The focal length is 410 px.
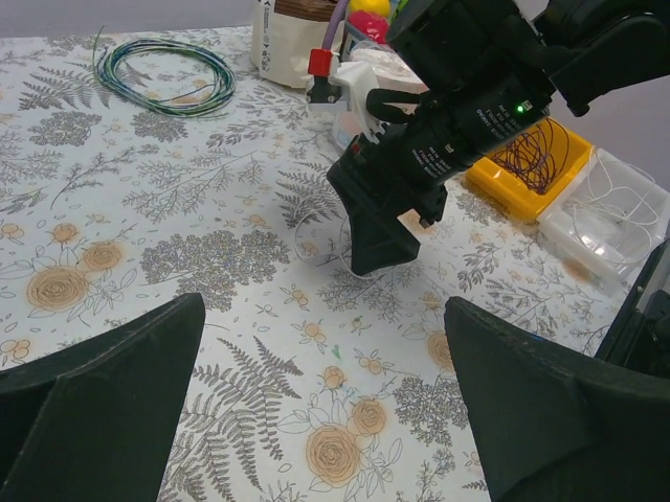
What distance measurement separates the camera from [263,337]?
0.33m

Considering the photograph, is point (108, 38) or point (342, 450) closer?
point (342, 450)

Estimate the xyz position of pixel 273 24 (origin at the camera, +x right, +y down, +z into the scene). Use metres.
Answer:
(-0.069, -0.302, 0.534)

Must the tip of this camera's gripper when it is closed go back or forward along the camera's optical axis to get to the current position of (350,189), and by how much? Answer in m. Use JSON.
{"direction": "forward", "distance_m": 0.174}

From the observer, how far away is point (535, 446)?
8.5 cm

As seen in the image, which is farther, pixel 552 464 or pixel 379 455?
pixel 379 455

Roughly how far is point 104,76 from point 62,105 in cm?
7.0

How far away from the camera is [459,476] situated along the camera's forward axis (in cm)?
30.4

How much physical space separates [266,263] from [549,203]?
14.63 inches

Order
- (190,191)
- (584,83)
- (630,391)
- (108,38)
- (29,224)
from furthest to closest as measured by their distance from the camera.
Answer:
(108,38), (190,191), (29,224), (584,83), (630,391)

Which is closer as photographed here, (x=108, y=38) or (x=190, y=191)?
(x=190, y=191)

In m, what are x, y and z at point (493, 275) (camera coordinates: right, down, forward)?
(0.190, 0.024, 0.466)

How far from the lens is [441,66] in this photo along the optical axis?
0.858ft

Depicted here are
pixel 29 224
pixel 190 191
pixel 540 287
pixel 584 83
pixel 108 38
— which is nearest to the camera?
pixel 584 83

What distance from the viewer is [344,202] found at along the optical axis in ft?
1.11

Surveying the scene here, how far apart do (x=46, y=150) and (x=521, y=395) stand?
1.488ft

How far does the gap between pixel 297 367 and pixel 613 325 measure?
38.6 cm

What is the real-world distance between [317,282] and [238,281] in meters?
0.07

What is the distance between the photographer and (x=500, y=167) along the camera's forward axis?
1.772 ft

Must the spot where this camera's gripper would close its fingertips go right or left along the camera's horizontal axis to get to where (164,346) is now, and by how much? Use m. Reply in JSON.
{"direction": "left", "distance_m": 0.044}

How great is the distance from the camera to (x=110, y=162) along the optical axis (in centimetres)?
40.5

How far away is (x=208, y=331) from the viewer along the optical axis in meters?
0.32

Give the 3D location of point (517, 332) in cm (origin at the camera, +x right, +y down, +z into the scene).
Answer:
(4.9, 2.0, 10.5)

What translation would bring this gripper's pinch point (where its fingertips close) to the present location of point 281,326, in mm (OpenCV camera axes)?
(-37, 42, 194)

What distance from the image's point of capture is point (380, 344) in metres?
0.36

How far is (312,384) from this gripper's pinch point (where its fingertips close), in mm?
188

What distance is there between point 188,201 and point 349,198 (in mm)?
169
